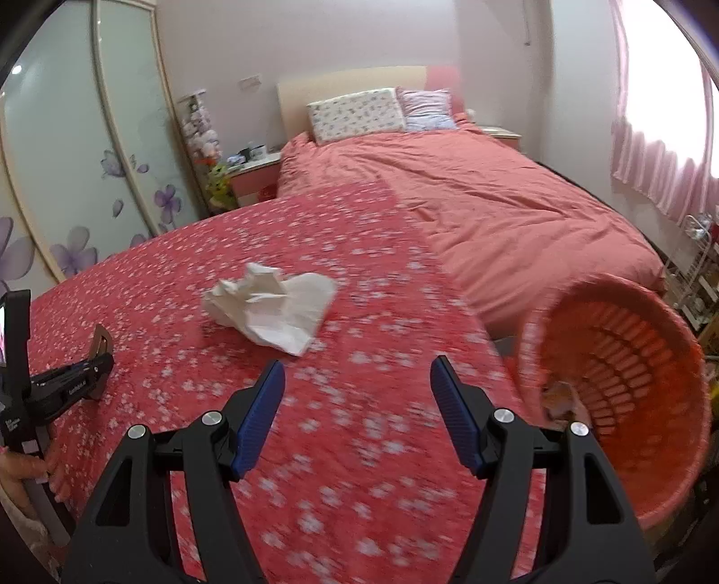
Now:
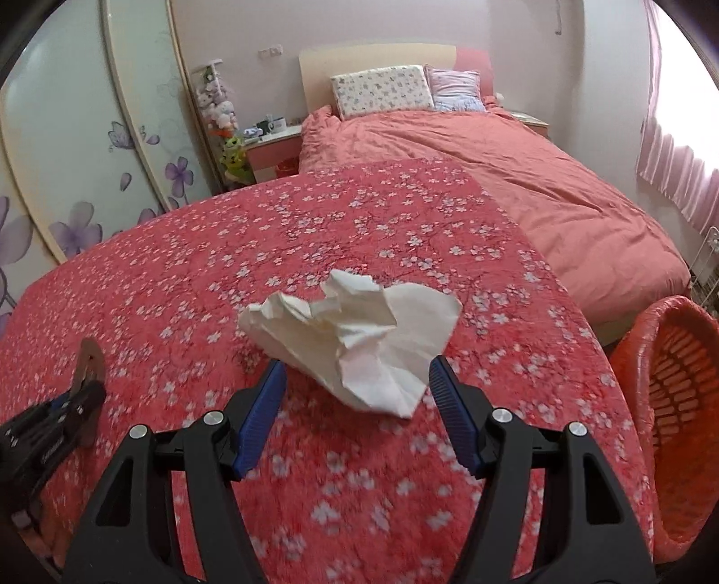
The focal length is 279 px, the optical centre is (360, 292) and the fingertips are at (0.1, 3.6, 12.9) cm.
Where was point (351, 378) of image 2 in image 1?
[255, 324]
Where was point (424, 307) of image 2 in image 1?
[314, 287]
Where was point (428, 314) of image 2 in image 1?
[316, 291]
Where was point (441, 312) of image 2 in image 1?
[324, 289]
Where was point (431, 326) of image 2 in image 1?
[317, 299]
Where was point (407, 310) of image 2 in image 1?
[303, 290]
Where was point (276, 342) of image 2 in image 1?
[219, 310]
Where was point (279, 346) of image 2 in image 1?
[221, 312]
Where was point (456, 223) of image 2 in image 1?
[366, 231]
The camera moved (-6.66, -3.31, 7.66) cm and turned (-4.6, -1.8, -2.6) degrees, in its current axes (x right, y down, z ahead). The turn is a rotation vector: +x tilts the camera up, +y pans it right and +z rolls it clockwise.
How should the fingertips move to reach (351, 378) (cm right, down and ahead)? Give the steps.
Same point in image 1: (255, 324)
Lens distortion: too large to triangulate
Depth by eye ≈ 11.6 cm
Right of the camera = (x - centre x) · depth / focal length = (351 - 360) · 11.6 / 279 = -0.4 cm
Down from the camera = (y - centre y) · depth / focal length = (378 - 292) · 11.6 / 279 = 3.6 cm
From the fingertips = (right, down, depth) - fingertips = (-0.4, 3.6, 11.6) - (0.1, 3.6, 12.9) = (-0.5, 0.0, -1.3) cm
Is that point where the fingertips would close? yes
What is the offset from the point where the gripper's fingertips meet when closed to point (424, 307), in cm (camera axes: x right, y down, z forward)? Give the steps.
Same point in image 1: (314, 287)
Lens distortion: small
Corrected for the turn = (314, 287) rotated by (4.6, 1.8, 2.6) degrees = (324, 263)
Shift in x = 324 - 424 = -100 px
Pixels from centre = 324 - 360 = -36 px
Depth = (focal length · move right - pixels from centre · move ahead) / shift = (279 · (-6.66) - (-36) · 7.66) / (-100) = (-1858.14 - (-275.76)) / (-100) = -1582.38 / (-100) = 15.8 cm
Right of the camera = (x - centre x) · depth / focal length = (424 - 360) · 15.8 / 279 = 3.6 cm
Down from the camera = (y - centre y) · depth / focal length = (307 - 292) · 15.8 / 279 = 0.8 cm
From the fingertips = (right, down, depth) - fingertips = (3.6, 0.8, 15.8) - (0.1, 3.6, 12.9) = (3.5, -2.8, 2.9) cm
Is that point where the fingertips would close? no
